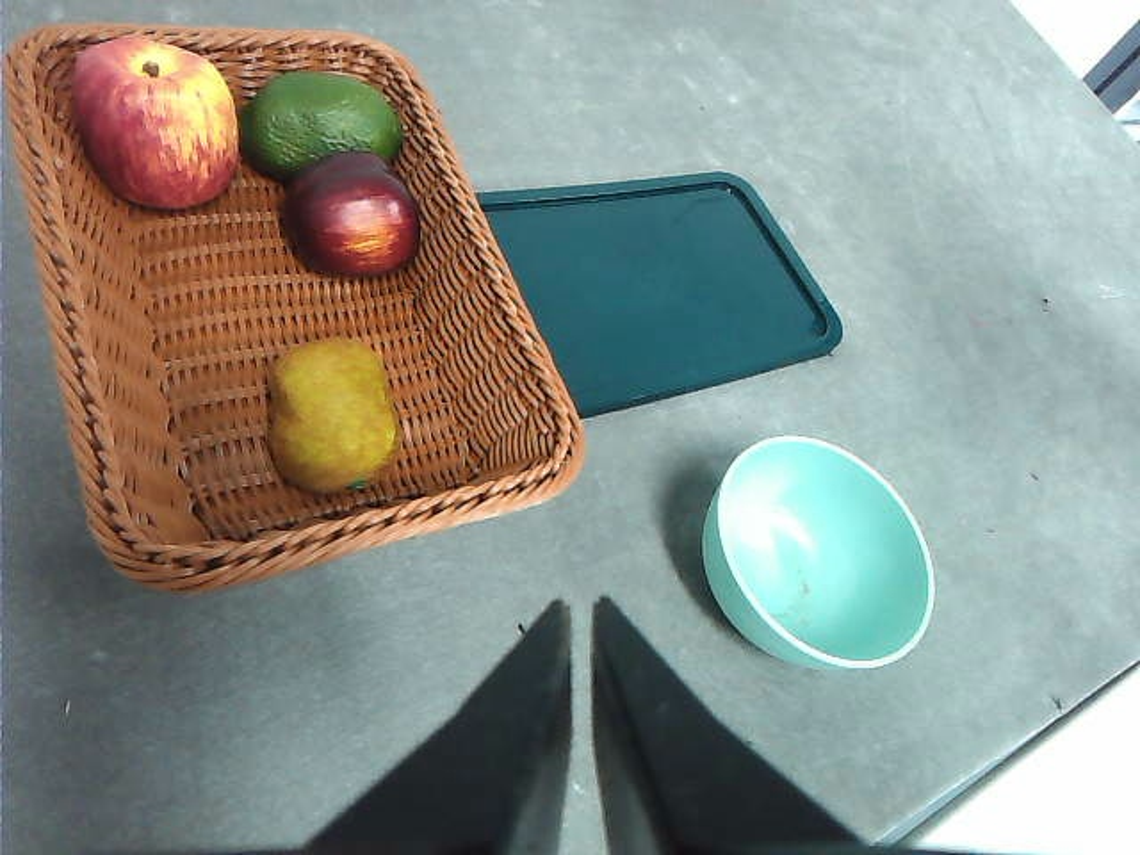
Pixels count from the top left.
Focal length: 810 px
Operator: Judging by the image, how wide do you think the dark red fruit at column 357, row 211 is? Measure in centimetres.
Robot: 6.8cm
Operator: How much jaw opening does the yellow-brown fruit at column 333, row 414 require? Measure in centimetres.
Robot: 5.1cm
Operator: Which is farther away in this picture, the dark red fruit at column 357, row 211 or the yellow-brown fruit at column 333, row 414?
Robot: the dark red fruit
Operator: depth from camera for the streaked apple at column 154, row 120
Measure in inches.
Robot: 14.3in
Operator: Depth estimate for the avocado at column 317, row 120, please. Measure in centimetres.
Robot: 41.2cm
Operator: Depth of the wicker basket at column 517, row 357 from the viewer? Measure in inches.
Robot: 15.2in
